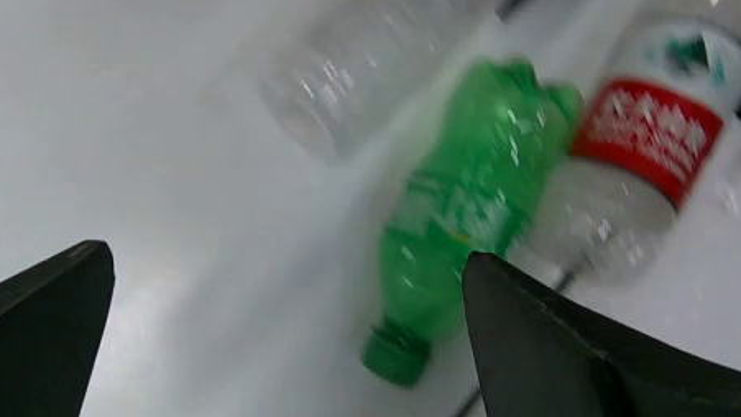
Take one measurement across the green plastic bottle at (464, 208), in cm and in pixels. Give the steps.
Physical span: about 15.7 cm
Edge pixels: (377, 374), (535, 75)
Span in pixels = sqrt((535 - 377)^2 + (374 - 75)^2) = 338 px
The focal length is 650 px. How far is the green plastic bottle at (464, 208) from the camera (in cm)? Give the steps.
Depth = focal length * physical span / span in pixels = 650 * 15.7 / 338 = 30.2 cm
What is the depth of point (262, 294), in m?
0.317
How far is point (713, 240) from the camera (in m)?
0.349
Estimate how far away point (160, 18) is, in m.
0.334
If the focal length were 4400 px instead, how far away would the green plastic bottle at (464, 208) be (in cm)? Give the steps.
Depth = focal length * physical span / span in pixels = 4400 * 15.7 / 338 = 204.4 cm
